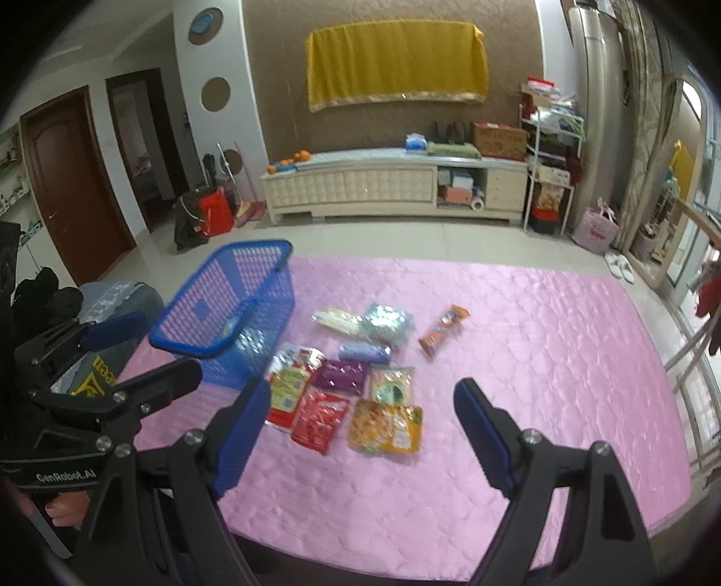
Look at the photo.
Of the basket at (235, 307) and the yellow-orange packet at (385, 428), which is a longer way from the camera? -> basket
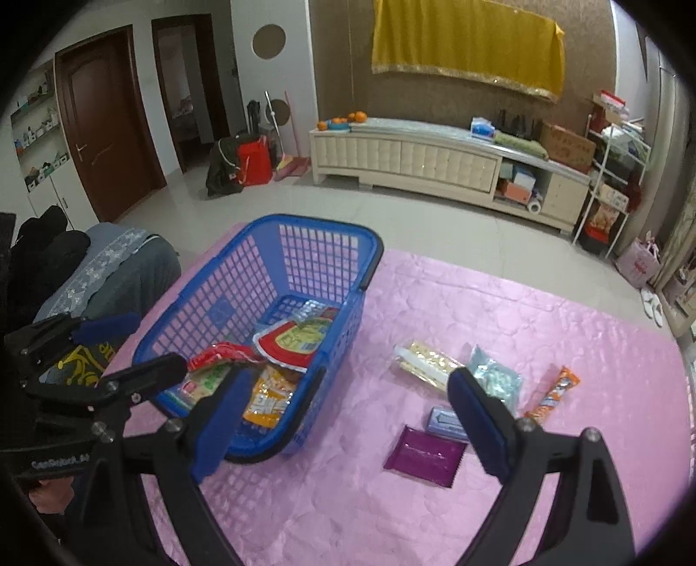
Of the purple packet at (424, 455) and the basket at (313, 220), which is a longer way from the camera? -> basket
